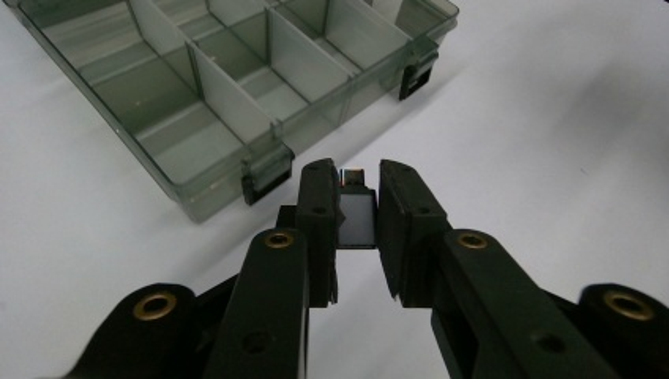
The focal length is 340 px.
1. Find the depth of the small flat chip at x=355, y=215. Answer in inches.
4.0
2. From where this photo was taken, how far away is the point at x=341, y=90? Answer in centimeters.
16.4
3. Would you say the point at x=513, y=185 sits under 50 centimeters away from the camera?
yes
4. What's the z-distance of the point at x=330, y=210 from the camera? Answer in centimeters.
7.9
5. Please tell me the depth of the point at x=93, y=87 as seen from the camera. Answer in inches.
5.6
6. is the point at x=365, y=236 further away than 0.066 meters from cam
yes
